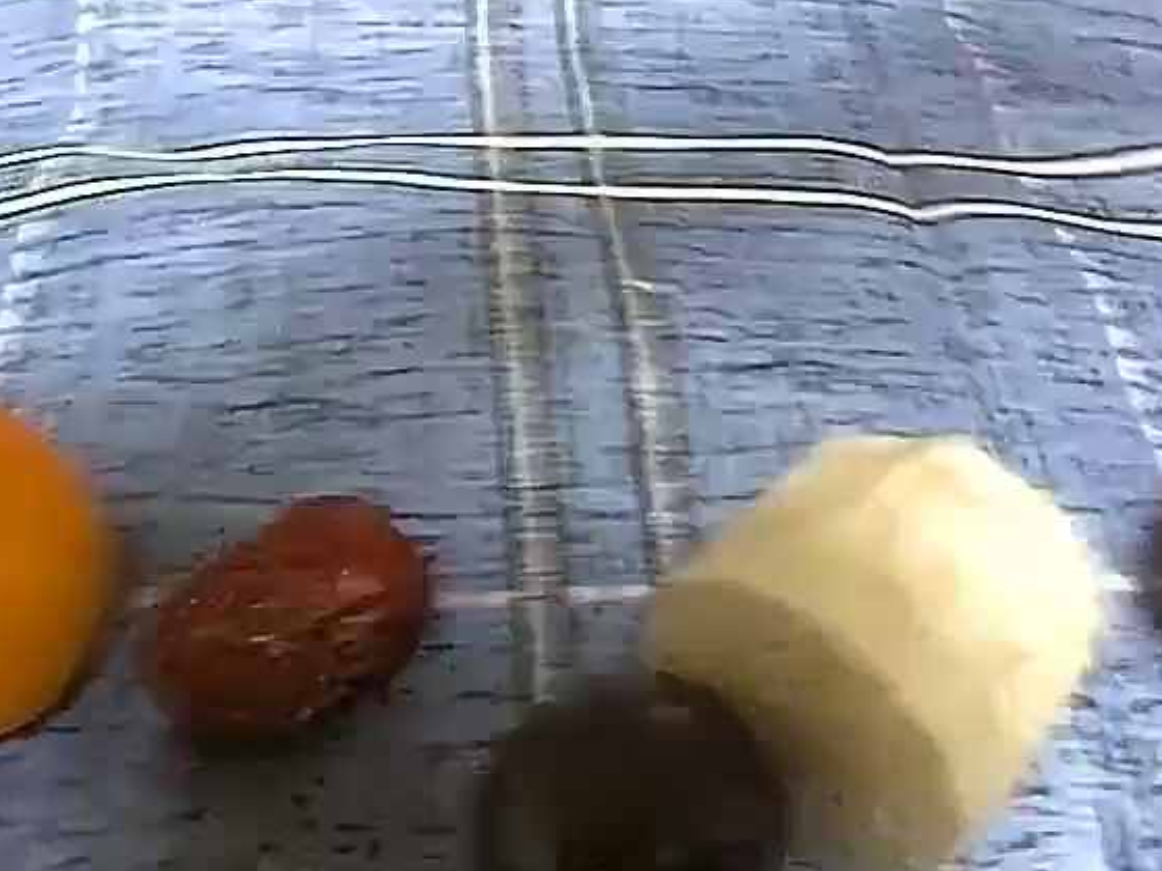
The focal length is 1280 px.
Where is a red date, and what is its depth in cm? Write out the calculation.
Location: (287, 627)
Edges: (165, 707), (413, 544)
Apparent size = √((413 - 165)² + (707 - 544)²) = 297 px
Real size ≈ 2.9 cm
Depth = focal length × real size / apparent size = 1280 × 2.9 / 297 = 12.5 cm
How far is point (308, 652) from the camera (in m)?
0.119
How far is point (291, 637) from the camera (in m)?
0.119
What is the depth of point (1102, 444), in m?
0.152
